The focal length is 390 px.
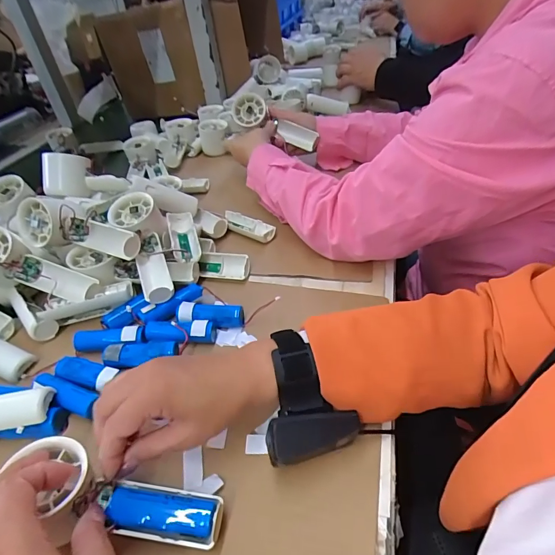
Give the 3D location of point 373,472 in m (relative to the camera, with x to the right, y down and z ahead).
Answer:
(0.074, 0.151, 0.298)

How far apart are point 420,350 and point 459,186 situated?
6.00 inches

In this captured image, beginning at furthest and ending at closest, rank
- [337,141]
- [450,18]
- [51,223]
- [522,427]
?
1. [337,141]
2. [51,223]
3. [450,18]
4. [522,427]

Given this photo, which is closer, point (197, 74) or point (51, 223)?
point (51, 223)

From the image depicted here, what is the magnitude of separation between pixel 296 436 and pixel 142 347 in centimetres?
18.8

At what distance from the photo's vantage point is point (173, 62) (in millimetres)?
903

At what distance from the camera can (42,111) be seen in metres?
1.146

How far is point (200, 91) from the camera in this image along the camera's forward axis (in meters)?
0.935

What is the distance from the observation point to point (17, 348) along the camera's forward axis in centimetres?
41.0

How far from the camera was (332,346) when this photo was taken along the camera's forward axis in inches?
11.86

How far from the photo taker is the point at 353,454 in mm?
307

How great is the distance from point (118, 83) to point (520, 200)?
3.309ft

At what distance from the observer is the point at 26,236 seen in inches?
17.95

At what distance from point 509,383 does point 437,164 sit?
191 millimetres

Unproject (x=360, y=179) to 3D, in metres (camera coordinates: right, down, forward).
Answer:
(0.086, -0.102, 0.401)

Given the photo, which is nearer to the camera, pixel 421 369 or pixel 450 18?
pixel 421 369

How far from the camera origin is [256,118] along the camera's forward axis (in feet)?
2.087

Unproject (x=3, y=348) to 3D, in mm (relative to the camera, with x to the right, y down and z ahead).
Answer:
(-285, 74, 402)

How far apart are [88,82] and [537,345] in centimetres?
132.9

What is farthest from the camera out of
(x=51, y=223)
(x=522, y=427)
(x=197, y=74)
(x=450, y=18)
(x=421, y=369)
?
(x=197, y=74)

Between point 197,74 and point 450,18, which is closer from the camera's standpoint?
point 450,18

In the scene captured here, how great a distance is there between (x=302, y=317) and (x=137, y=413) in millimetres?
212

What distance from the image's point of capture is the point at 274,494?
11.32 inches
